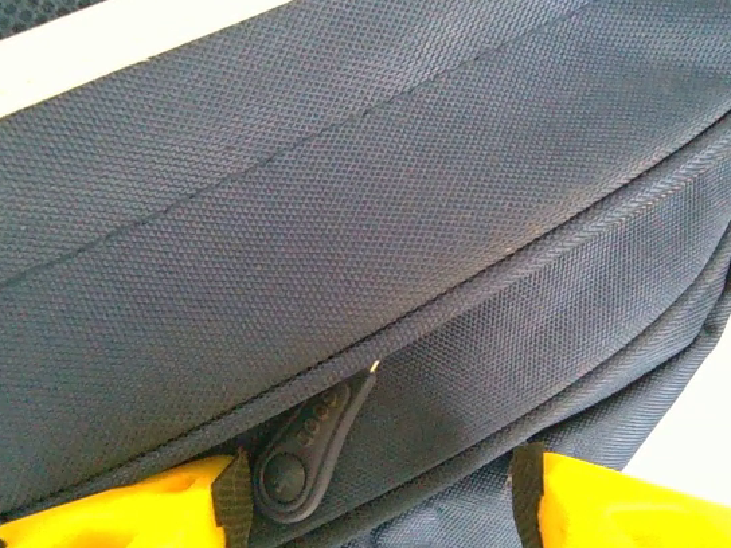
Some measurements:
**So how far away from us is the spot at pixel column 497, row 186 in this picture in inches? Number only.**
3.6

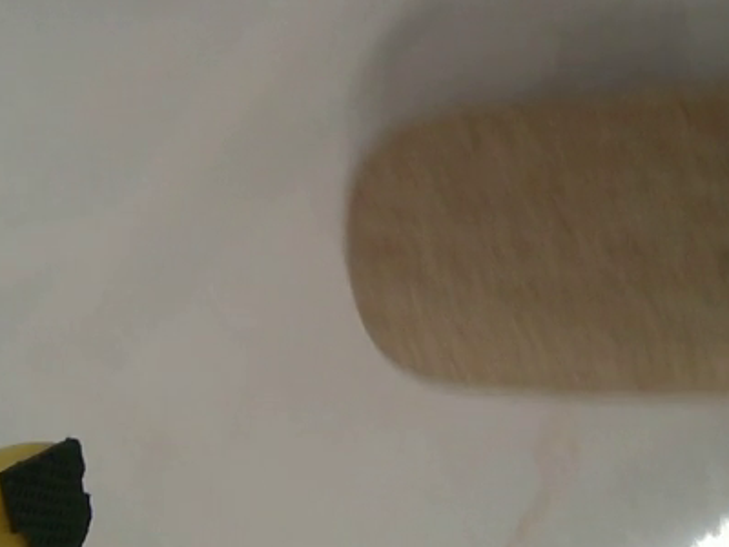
**So how far away from us is the spot at pixel column 472, row 285 in this picture in inches? Number only.**
5.9

